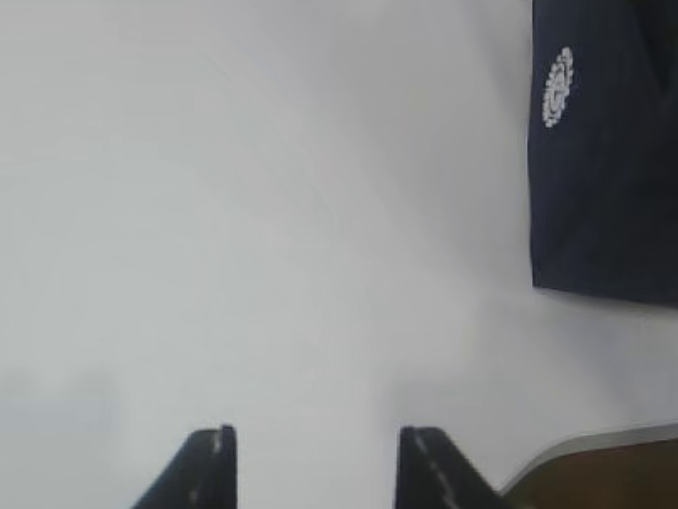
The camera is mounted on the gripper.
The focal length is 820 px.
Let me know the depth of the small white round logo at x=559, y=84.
38.1 cm

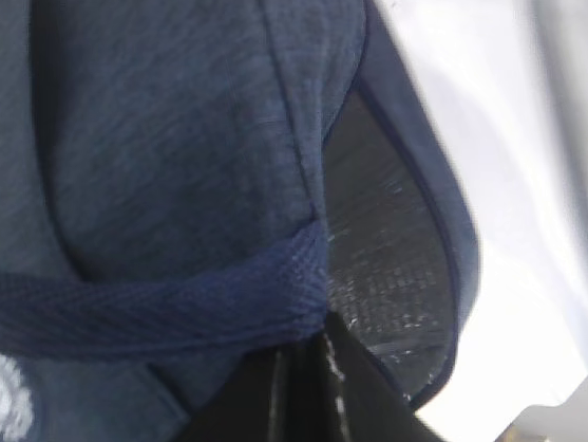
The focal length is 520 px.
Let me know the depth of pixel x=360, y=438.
7.1 cm

